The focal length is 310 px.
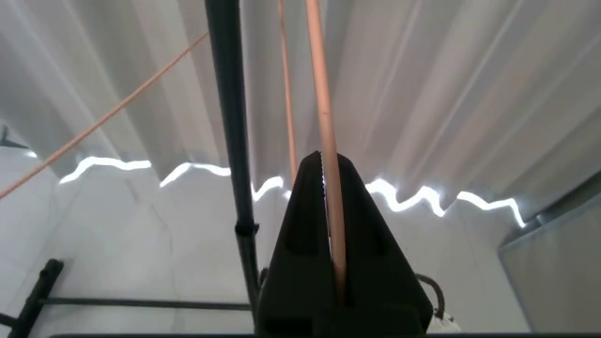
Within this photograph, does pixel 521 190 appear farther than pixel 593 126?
Yes

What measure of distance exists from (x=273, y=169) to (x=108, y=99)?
625 mm

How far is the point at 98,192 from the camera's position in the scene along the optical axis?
1213 millimetres

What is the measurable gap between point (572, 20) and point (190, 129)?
1134 mm

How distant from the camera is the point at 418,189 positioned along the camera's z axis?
1239mm

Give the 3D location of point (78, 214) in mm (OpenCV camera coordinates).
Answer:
(-846, 177, 1152)

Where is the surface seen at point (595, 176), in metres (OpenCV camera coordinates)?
(0.980, 0.025, 0.985)

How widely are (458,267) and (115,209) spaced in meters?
1.356

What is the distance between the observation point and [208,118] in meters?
1.066

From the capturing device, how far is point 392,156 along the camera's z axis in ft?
3.717

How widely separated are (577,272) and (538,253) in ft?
0.469

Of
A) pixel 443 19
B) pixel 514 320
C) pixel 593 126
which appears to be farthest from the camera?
pixel 514 320

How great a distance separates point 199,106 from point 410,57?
0.679 meters

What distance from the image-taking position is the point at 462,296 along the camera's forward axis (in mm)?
1106

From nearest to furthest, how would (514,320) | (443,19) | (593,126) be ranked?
(443,19) → (593,126) → (514,320)

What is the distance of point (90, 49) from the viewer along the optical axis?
0.835 meters

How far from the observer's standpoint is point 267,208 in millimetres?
1244

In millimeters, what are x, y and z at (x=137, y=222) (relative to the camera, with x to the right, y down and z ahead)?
(-617, 209, 1156)

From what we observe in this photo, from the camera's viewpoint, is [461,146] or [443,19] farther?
[461,146]

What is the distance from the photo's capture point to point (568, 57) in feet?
2.451

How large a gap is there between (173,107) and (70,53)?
313 millimetres

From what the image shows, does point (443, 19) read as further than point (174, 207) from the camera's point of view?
No

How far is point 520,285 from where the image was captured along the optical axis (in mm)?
1127
